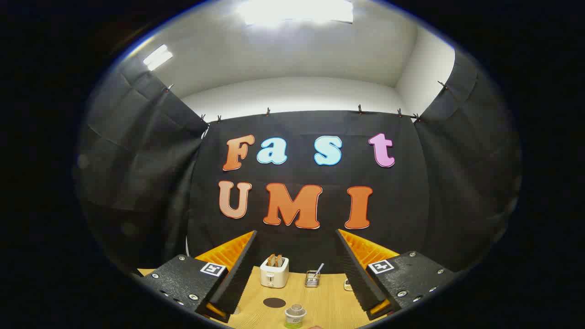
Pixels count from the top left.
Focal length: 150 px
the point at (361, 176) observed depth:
85.2 centimeters.
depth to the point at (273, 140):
107.5 centimeters.
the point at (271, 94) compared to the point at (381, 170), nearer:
The point at (381, 170).
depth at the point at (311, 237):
77.4 centimeters.
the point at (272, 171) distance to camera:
97.4 centimeters.
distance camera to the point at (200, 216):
96.5 centimeters.
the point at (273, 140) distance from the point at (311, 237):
79.7 centimeters.
